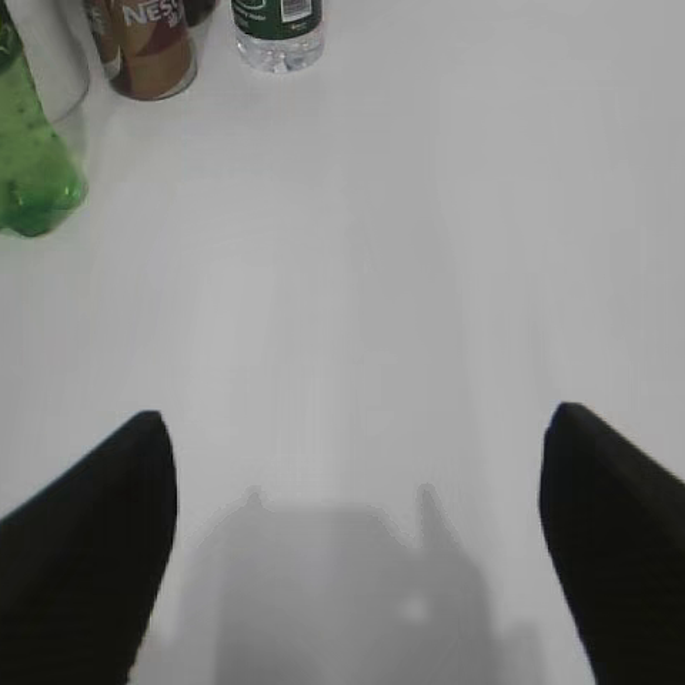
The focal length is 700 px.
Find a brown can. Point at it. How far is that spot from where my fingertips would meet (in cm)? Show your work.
Where the fingertips would meet: at (363, 463), depth ~ 12.1 cm
Brown can: at (143, 39), depth ~ 38.7 cm
Forward = object depth - fingertip depth = 38.7 - 12.1 = 26.6 cm
Right of the fingertips ~ -12.3 cm
Down from the fingertips ~ -17.8 cm
Total distance = sqrt(forward**2 + right**2 + down**2) = sqrt(26.6**2 + (-12.3)**2 + (-17.8)**2) = 34.3 cm
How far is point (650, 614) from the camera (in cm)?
8.3
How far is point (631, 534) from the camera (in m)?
0.088
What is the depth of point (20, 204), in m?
0.338
